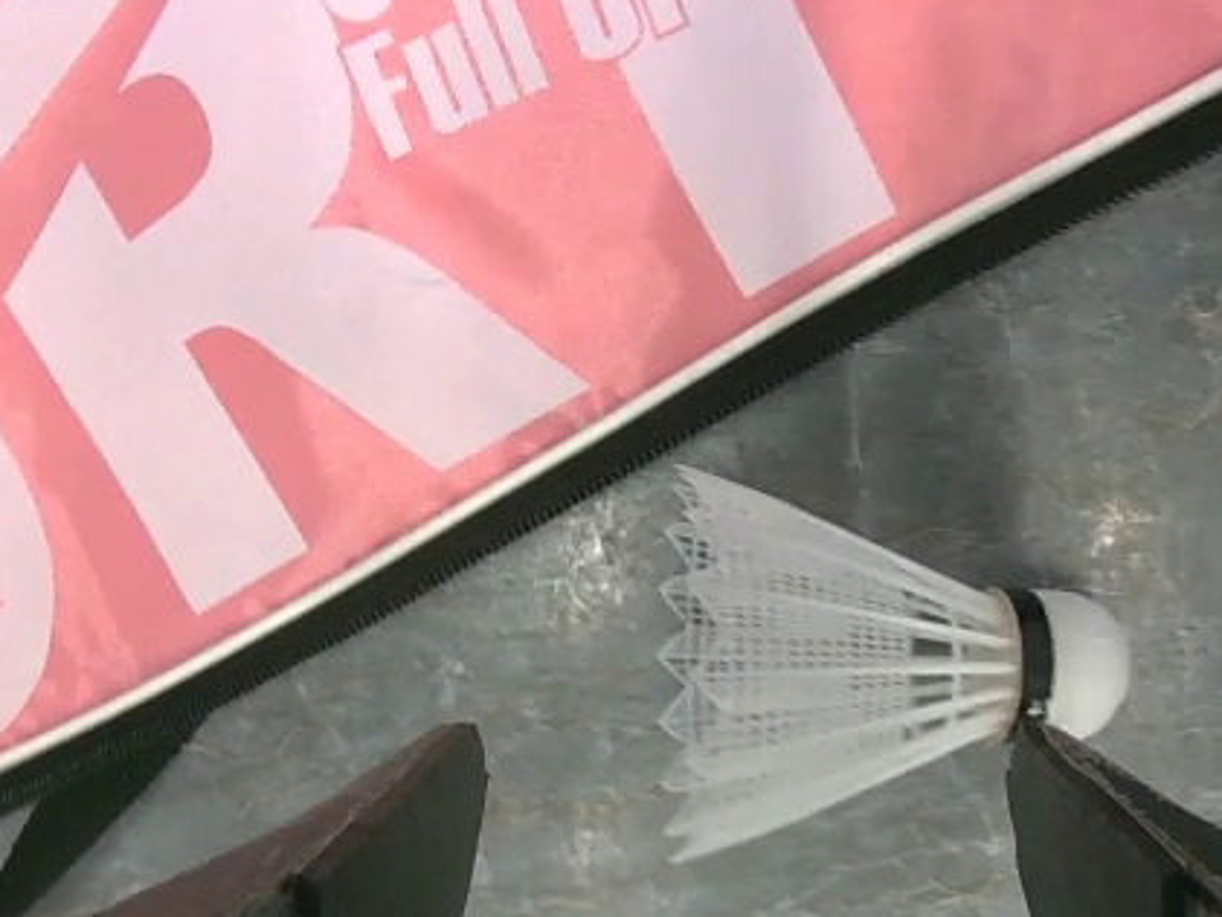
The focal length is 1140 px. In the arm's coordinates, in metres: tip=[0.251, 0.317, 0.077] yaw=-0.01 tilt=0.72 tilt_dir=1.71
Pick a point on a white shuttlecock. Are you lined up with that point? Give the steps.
White shuttlecock: pixel (834, 663)
Spot straight below the gripper: (777, 688)
Error right in the image ≈ 0.009 m
Error up in the image ≈ 0.004 m
Image right, in the arm's axes = (cos(yaw), sin(yaw)) = (cos(-0.01), sin(-0.01)) = (1.000, -0.010)
Image up, in the arm's axes = (-sin(yaw), cos(yaw)) = (0.010, 1.000)
Move = error right * image right + error up * image up = 0.009 * (1.000, -0.010) + 0.004 * (0.010, 1.000) = (0.009, 0.004) m
Target = tip + move = (0.251, 0.317) + (0.009, 0.004) = (0.260, 0.321) m
Length of the move = sqrt(0.009^2 + 0.004^2) = 0.010 m
Lined up (within 0.02 m)? 0.010 < 0.02, so yes
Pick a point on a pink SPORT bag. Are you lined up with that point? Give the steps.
Pink SPORT bag: pixel (297, 236)
Spot straight below the gripper: (777, 688)
Error right in the image ≈ -0.081 m
Error up in the image ≈ 0.073 m
Image right, in the arm's axes = (cos(yaw), sin(yaw)) = (cos(-0.01), sin(-0.01)) = (1.000, -0.010)
Image up, in the arm's axes = (-sin(yaw), cos(yaw)) = (0.010, 1.000)
Move = error right * image right + error up * image up = -0.081 * (1.000, -0.010) + 0.073 * (0.010, 1.000) = (-0.080, 0.074) m
Target = tip + move = (0.251, 0.317) + (-0.080, 0.074) = (0.171, 0.391) m
Length of the move = sqrt((-0.080)^2 + 0.074^2) = 0.109 m
Lined up (within 0.02 m)? 0.109 >= 0.02, so no
